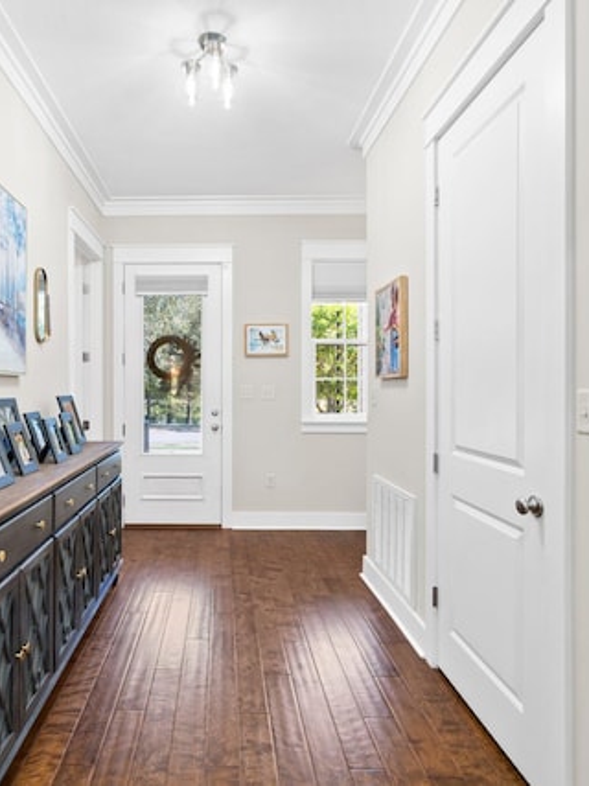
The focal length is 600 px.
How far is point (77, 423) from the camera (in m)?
3.518
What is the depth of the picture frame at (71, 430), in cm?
321.3
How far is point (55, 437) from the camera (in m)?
2.865
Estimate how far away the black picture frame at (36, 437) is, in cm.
279.9
